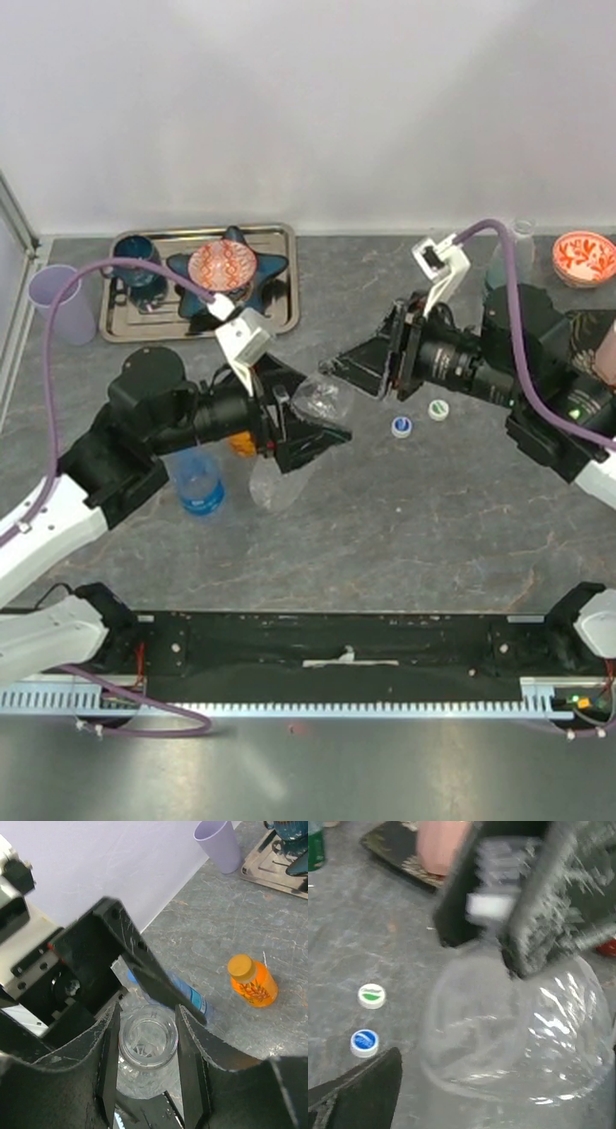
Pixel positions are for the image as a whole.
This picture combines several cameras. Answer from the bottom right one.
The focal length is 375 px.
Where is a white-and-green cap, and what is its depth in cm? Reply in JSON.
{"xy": [371, 996], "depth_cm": 46.4}
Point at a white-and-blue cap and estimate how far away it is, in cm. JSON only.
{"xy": [364, 1040], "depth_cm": 42.6}
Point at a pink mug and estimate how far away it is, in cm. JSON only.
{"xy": [443, 828], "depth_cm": 55.6}
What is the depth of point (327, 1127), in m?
0.09
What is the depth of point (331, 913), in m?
0.53
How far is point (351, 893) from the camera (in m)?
0.56
